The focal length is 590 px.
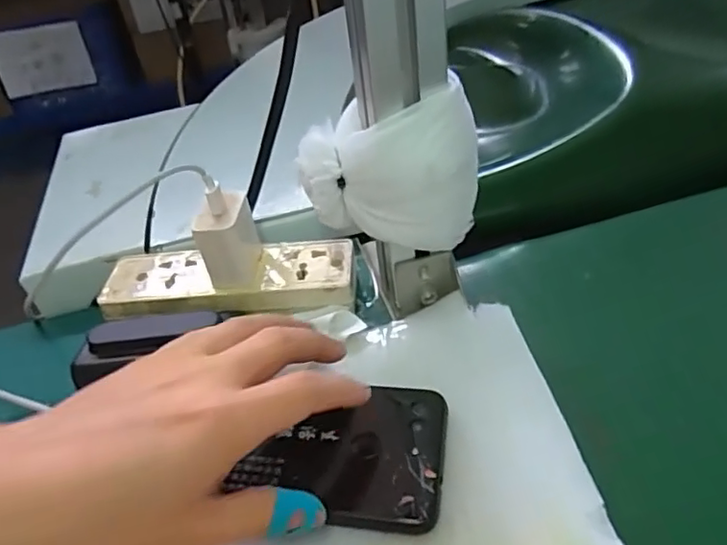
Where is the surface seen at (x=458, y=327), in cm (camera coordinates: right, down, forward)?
(5.6, 3.2, 34.9)

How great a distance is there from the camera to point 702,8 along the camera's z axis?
0.904 meters

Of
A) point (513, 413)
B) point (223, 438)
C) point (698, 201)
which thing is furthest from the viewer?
point (698, 201)

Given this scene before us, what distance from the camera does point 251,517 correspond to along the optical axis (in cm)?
24.3

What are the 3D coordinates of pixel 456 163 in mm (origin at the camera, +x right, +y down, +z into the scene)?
(48, -56, 305)

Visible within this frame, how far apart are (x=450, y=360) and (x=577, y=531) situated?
106mm

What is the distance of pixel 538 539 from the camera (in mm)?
264

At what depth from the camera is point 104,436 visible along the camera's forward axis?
22.1cm

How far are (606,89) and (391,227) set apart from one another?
333 millimetres

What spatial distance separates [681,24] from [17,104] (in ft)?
7.409

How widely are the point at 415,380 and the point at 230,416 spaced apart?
0.124 metres

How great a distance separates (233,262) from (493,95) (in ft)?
1.223

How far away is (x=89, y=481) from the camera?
0.208 meters

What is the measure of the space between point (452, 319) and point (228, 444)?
0.555 feet

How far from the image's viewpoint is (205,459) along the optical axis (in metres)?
0.223

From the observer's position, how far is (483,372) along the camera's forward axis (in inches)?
12.59

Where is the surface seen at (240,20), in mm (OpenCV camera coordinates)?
(-415, -854, 2005)

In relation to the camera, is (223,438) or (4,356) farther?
(4,356)

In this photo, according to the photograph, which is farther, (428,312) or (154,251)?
(154,251)

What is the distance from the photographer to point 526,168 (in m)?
0.509

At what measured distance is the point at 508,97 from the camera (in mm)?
629

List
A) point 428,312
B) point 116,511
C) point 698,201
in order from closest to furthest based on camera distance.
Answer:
point 116,511 < point 428,312 < point 698,201
